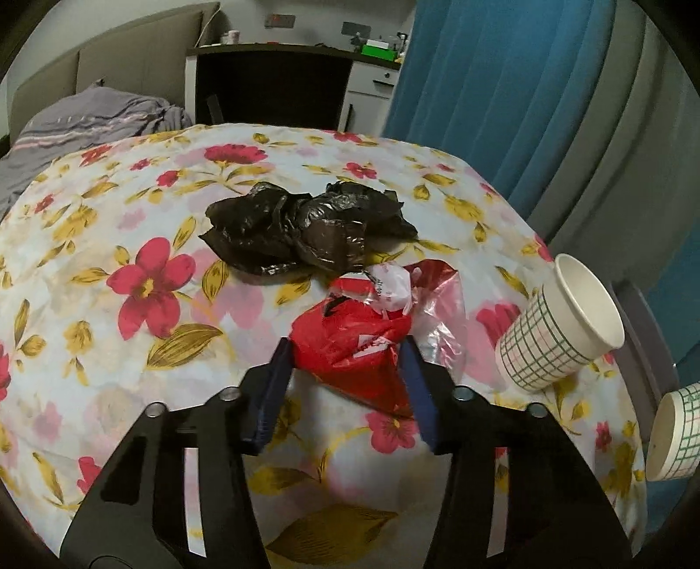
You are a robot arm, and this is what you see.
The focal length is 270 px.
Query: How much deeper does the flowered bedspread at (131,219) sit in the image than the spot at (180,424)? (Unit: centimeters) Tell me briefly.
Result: The flowered bedspread at (131,219) is 10.8 centimetres farther back.
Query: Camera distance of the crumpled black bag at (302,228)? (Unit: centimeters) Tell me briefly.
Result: Estimated at 13.2 centimetres.
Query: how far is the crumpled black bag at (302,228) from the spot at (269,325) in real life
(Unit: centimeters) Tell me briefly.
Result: That's roughly 5.5 centimetres.
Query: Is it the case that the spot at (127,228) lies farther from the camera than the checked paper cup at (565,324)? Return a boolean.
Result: True
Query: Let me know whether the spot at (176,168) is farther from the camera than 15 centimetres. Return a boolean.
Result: True
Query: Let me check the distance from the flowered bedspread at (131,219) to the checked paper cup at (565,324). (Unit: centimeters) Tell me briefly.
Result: About 31.3 centimetres apart.
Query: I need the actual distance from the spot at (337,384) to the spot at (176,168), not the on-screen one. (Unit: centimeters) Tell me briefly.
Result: That's roughly 27.7 centimetres.
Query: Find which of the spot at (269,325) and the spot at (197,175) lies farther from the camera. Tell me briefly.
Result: That's the spot at (197,175).
